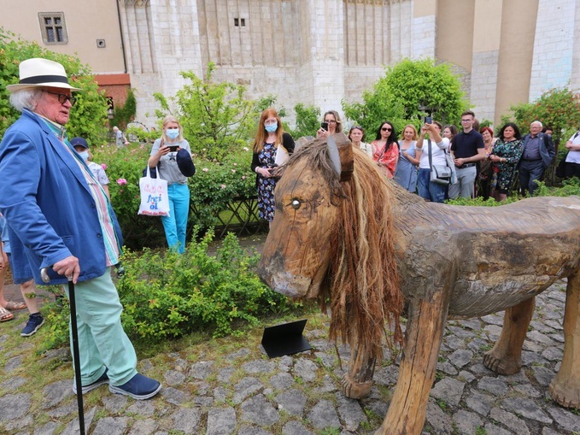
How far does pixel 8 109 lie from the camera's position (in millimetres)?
5593

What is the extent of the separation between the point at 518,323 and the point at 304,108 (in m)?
17.9

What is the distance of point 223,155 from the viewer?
9752mm

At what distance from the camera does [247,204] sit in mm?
6726

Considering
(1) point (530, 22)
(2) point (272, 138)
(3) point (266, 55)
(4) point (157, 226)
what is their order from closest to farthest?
(2) point (272, 138)
(4) point (157, 226)
(1) point (530, 22)
(3) point (266, 55)

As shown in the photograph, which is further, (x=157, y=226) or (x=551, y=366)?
(x=157, y=226)

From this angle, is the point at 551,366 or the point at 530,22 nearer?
the point at 551,366

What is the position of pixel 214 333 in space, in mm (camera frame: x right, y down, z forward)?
(-682, 1051, 3267)

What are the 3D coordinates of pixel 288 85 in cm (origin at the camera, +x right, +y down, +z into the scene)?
(-12, -786, 2169)

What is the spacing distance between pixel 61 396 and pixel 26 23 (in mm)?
25110

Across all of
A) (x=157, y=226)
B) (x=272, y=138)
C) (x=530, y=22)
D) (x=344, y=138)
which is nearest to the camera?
(x=344, y=138)

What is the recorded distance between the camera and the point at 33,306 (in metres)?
3.57

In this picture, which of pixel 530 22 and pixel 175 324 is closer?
pixel 175 324

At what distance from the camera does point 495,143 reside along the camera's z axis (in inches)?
290

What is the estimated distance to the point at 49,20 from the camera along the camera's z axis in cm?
2044

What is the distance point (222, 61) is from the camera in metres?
21.0

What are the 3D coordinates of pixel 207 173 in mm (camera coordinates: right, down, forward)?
(-1426, -756, 6263)

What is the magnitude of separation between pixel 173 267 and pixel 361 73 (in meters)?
22.0

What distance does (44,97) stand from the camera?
2.17 m

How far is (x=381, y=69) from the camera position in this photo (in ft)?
74.8

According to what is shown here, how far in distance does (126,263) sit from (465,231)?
320cm

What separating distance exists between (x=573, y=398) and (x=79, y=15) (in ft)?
86.4

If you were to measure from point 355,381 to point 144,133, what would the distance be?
10.3 m
